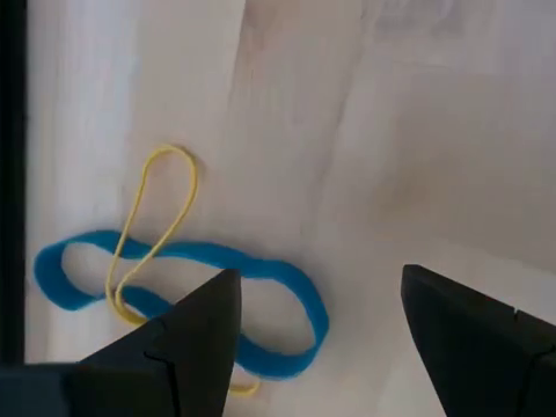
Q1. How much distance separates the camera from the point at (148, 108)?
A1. 6.4 in

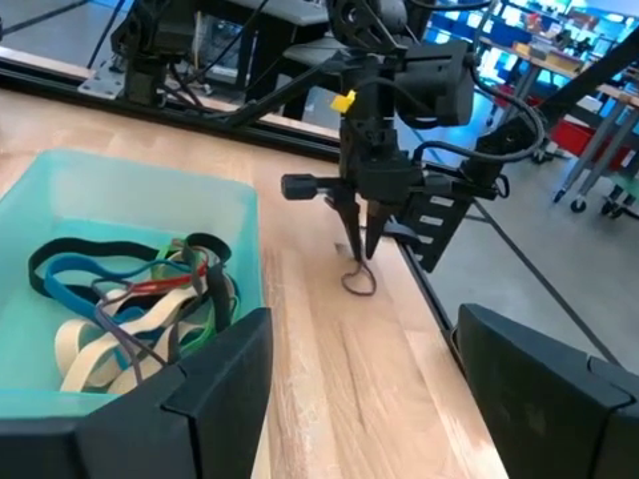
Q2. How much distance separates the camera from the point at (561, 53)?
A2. 164.8 in

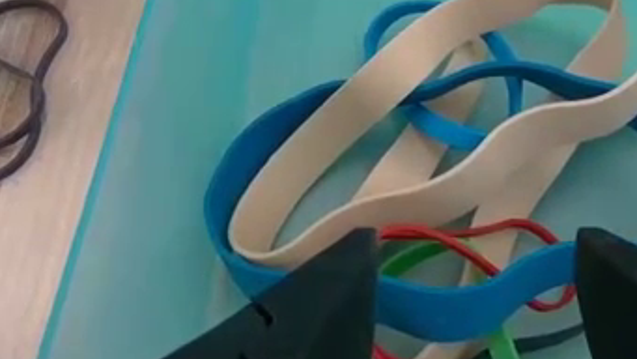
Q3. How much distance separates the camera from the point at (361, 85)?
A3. 7.1 in

